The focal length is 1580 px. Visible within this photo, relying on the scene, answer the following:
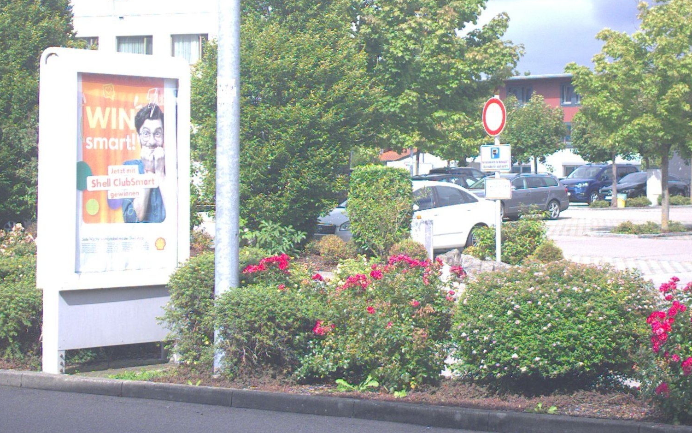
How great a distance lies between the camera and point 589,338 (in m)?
10.1

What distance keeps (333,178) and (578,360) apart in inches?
656

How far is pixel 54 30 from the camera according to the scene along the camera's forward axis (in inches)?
1286

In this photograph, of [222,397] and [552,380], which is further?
[222,397]

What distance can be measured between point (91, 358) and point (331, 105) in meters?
12.8

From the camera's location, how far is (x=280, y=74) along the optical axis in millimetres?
26407

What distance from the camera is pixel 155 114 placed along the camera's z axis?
1365 centimetres

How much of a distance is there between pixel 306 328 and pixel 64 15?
23287 mm

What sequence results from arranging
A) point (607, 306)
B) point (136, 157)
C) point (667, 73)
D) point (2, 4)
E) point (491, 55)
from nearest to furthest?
point (607, 306)
point (136, 157)
point (491, 55)
point (2, 4)
point (667, 73)

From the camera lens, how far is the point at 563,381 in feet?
34.0

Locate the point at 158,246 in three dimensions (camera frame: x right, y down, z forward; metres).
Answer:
(-1.62, 0.26, 13.65)

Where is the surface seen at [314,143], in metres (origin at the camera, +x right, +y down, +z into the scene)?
(-0.53, -1.22, 26.39)

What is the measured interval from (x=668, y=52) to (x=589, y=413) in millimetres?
29421

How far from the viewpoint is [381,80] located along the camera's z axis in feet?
90.2

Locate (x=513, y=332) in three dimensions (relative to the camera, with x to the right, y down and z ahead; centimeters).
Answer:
(109, 75, 1030)

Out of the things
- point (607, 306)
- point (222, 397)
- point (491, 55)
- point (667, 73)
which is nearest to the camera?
point (607, 306)

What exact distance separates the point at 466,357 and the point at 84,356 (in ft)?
15.1

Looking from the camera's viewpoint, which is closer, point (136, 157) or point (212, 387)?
point (212, 387)

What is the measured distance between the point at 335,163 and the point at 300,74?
1.59m

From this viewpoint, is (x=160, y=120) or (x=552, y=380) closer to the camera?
(x=552, y=380)

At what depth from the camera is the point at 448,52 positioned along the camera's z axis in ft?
102

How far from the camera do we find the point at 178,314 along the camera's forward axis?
13908 millimetres

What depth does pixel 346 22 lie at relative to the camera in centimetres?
2701
